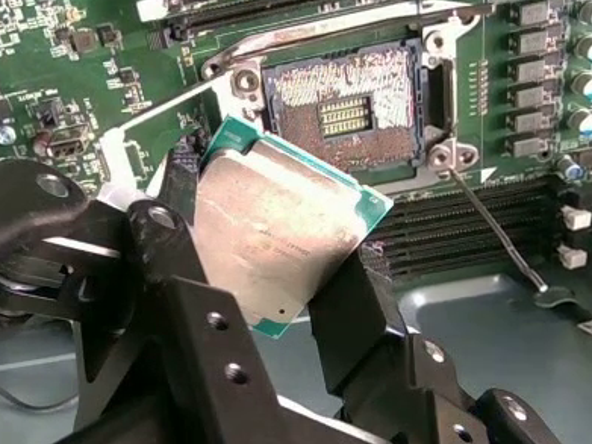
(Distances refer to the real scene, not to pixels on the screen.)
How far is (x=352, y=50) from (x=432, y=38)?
2.9cm

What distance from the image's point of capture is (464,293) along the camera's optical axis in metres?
0.29

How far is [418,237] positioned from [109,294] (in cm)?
18.7

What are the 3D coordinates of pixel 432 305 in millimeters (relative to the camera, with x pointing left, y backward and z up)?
(-63, -286, -39)

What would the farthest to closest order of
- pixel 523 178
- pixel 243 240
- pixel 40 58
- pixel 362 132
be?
pixel 523 178, pixel 362 132, pixel 40 58, pixel 243 240

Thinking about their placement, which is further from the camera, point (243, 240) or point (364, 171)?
point (364, 171)

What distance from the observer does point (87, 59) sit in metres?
0.22

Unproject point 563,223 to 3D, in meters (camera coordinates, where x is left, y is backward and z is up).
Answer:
(-0.112, -0.265, -0.001)

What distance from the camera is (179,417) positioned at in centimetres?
7.5

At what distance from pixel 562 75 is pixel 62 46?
190 mm

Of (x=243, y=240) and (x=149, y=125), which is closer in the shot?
(x=243, y=240)

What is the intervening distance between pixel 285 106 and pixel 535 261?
5.45 inches

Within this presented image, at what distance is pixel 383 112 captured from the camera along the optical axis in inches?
9.51

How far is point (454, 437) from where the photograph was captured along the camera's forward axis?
94 mm

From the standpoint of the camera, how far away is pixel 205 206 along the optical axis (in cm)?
14.0

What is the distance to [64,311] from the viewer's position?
10.9 centimetres

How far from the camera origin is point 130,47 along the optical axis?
22.1cm

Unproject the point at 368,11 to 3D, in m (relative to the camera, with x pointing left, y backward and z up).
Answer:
(-0.025, -0.223, 0.075)

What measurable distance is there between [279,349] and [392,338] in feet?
0.49

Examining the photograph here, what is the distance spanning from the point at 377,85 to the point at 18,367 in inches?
8.38

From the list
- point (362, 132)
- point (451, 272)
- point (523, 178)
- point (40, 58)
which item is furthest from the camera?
point (451, 272)

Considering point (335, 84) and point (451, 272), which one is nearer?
point (335, 84)

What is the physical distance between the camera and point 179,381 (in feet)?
0.25
